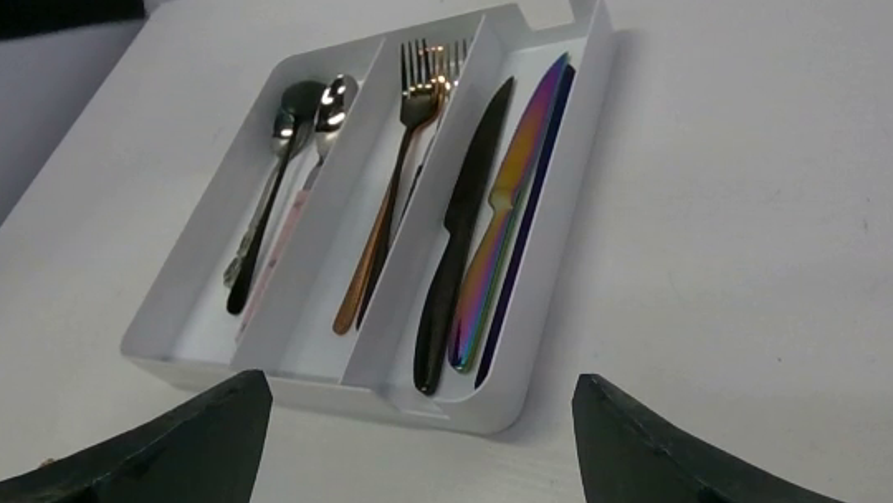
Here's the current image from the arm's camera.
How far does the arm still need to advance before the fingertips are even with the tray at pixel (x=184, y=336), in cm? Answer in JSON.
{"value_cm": 18.0}

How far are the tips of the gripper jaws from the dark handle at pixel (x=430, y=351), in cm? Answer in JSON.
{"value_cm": 17.4}

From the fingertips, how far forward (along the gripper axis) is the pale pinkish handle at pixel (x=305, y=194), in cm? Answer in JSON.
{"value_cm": 25.5}

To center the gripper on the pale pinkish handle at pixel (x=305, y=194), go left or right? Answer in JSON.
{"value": "left"}

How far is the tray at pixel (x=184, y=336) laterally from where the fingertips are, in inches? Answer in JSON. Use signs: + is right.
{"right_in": -6.6}

